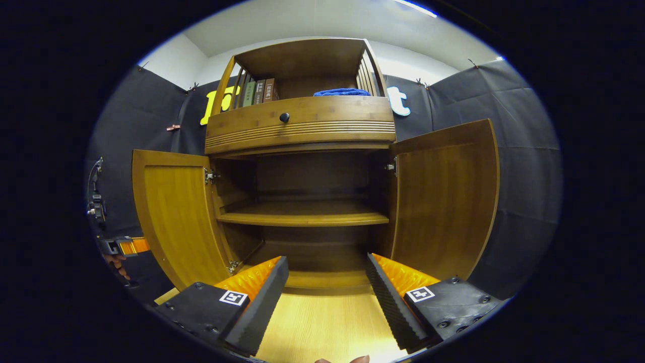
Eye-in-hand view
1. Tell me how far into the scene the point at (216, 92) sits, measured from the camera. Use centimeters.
36.9 centimeters
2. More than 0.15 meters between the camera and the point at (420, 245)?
yes
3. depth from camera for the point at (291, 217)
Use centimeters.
46.0 centimeters
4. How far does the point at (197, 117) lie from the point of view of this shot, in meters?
0.698 meters
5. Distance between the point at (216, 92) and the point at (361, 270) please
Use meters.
0.918 meters
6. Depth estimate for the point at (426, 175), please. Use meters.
0.244 meters
